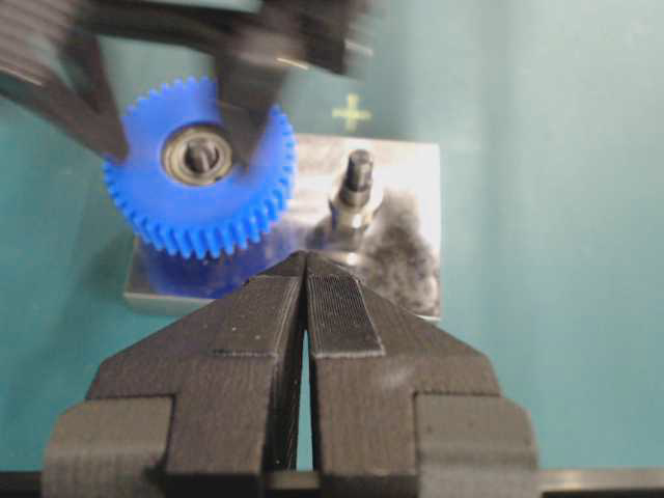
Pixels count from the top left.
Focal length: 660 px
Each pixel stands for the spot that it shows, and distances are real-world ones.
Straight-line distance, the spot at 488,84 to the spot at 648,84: 4 in.
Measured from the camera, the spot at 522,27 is 16 in away.
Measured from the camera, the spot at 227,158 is 11 in away.
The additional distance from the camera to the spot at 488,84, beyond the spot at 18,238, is 2 in.
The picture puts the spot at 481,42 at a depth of 16 in.
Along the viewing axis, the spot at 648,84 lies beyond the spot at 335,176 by 2 in.
